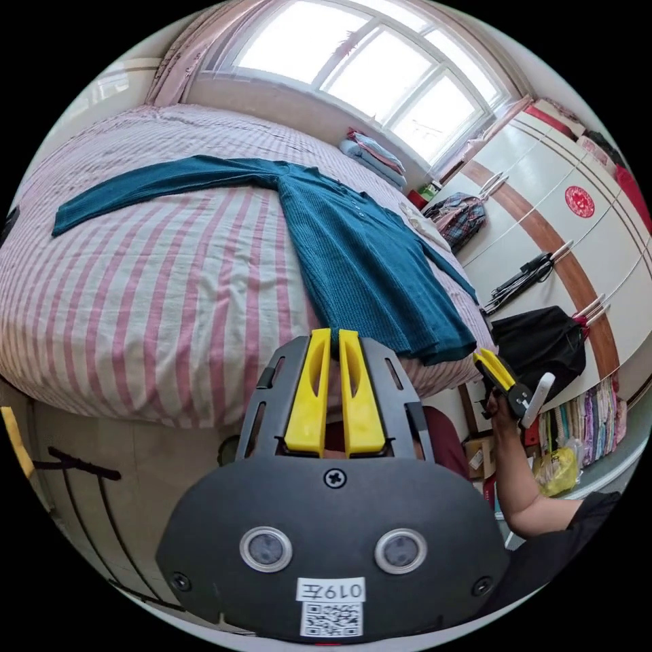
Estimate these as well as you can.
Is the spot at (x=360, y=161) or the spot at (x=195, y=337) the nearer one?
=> The spot at (x=195, y=337)
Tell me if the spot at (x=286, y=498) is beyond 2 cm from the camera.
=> Yes
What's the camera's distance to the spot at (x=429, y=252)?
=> Roughly 81.3 cm
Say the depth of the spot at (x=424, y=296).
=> Roughly 54.3 cm
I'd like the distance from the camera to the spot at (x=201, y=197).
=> Roughly 30.8 cm
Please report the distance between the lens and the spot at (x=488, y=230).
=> Roughly 156.4 cm
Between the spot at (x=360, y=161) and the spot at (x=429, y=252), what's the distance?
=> Roughly 146.4 cm
